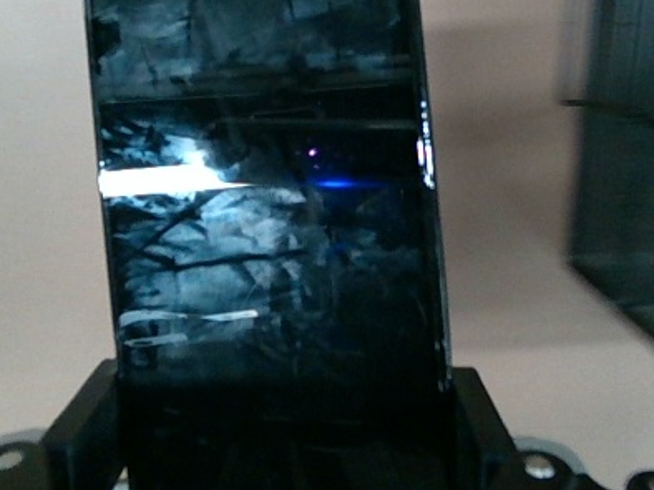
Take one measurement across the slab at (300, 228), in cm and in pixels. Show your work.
Physical size ~ 7.4 cm
Edges: (107, 248), (439, 214)
Apparent size = sqrt((439 - 107)**2 + (248 - 214)**2) = 334 px
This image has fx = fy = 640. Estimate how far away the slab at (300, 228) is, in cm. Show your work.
Distance from the camera = focal length * physical size / apparent size = 640 * 7.4 / 334 = 14.2 cm
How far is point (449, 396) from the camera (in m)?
0.140
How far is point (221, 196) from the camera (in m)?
0.141
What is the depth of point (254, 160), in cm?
14.1
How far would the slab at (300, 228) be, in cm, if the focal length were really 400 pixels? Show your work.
Distance from the camera = focal length * physical size / apparent size = 400 * 7.4 / 334 = 8.9 cm
